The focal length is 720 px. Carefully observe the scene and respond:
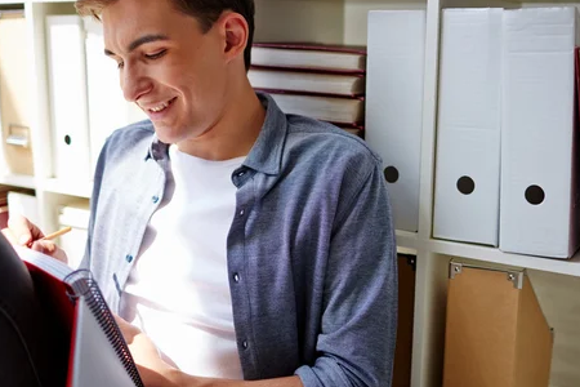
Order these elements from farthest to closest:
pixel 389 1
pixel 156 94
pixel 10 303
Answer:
pixel 389 1 → pixel 156 94 → pixel 10 303

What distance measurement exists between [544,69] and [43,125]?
1.10 meters

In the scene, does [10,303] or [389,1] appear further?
[389,1]

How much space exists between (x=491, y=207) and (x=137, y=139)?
66cm

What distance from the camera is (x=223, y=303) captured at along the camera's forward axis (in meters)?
1.13

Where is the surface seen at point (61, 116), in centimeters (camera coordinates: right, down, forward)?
(-51, -17, 162)

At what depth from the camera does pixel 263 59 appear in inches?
53.4

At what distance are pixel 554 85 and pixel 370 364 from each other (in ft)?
1.56

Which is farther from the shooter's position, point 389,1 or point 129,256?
point 389,1

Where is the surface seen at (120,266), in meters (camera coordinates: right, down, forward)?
(-0.29, 0.12, 1.25)

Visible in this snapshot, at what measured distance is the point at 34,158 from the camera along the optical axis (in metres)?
1.66

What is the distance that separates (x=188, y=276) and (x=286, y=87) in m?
0.40

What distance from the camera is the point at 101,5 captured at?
112 cm

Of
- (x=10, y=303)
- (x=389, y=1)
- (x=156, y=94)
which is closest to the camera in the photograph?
(x=10, y=303)

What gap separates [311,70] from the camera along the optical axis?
1295 millimetres

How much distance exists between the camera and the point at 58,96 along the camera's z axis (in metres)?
1.61

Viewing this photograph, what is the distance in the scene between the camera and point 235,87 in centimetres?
117

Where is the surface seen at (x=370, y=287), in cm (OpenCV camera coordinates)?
(12, 13, 103)

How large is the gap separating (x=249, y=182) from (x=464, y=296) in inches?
16.0

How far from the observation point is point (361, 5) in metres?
1.54

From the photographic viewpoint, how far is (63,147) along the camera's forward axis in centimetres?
163

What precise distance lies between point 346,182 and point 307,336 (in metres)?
0.24

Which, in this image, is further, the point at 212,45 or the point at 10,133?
the point at 10,133
